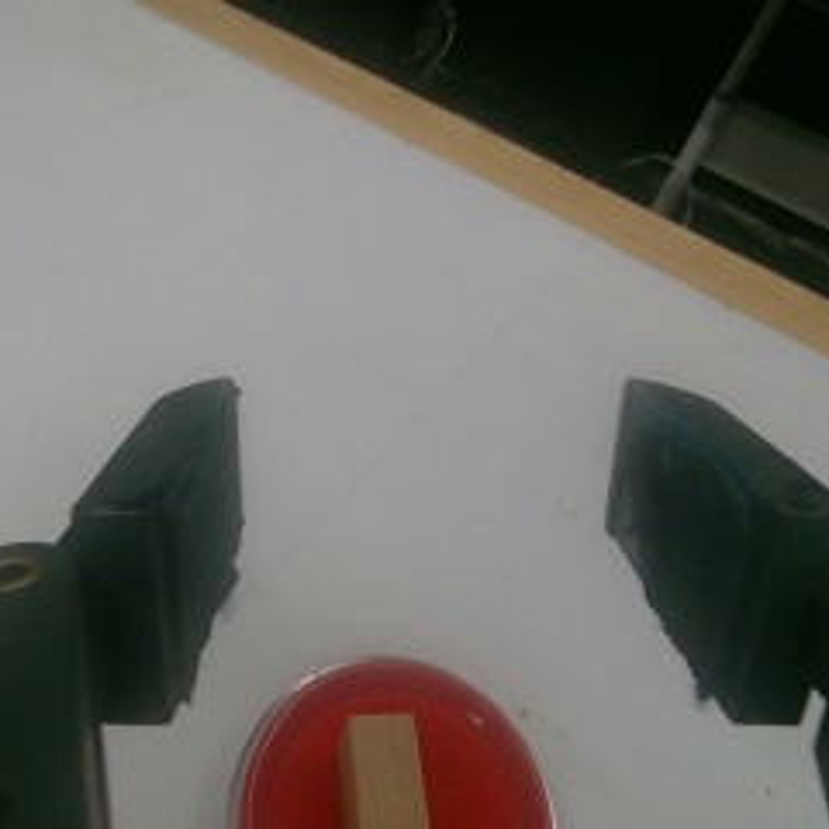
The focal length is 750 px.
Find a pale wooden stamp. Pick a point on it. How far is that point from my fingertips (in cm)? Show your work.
Where the fingertips would meet: at (427, 457), depth ≈ 11.2 cm
Pale wooden stamp: at (381, 775), depth ≈ 16.1 cm
Forward = object depth - fingertip depth = 16.1 - 11.2 = 4.9 cm
Right of the fingertips ≈ -0.6 cm
Down from the fingertips ≈ 7.1 cm
Distance = √(forward² + right² + down²) = √(4.9² + (-0.6)² + 7.1²) = 8.6 cm
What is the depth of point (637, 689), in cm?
22.8
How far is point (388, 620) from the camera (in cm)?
22.8
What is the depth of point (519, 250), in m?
0.383
